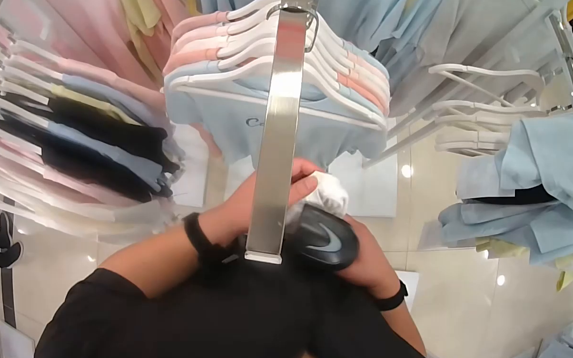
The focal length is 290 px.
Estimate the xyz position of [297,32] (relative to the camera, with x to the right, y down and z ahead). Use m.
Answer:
(0.013, -0.127, 0.234)

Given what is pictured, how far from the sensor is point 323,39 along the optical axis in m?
0.375

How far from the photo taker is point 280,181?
0.209 m

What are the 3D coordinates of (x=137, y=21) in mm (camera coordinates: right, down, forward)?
(-296, -326, 480)

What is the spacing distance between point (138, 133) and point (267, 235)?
21.58 inches

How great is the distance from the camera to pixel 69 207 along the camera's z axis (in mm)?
387

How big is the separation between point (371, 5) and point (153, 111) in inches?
20.44

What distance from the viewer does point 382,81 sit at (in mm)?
459

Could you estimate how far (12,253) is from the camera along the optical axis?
1.177 metres

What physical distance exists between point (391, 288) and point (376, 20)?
1.596 feet

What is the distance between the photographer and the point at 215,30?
40.8 cm

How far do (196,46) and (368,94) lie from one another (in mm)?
293

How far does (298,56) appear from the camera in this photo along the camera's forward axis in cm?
23.0

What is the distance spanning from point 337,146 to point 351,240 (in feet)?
0.920

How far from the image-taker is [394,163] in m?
1.539

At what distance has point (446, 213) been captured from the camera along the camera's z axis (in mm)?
514

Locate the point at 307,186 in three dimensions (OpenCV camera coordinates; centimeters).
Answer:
(2.5, 0.9, 35.0)

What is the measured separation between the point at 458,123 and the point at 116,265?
24.01 inches
